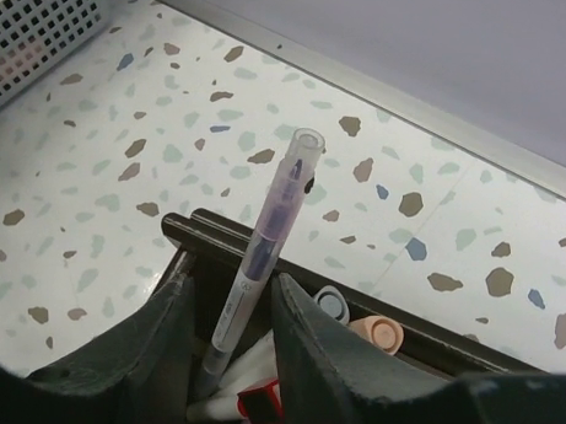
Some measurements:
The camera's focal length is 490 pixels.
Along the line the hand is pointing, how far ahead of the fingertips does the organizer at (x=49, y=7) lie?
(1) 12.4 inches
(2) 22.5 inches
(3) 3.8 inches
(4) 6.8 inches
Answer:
1
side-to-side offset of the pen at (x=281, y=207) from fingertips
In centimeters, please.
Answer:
right: 1.4 centimeters
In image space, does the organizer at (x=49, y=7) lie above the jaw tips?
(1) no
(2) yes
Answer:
2
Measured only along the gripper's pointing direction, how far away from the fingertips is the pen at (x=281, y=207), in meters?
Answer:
0.007 meters
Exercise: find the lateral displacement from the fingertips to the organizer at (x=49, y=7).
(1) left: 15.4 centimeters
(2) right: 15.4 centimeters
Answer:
1
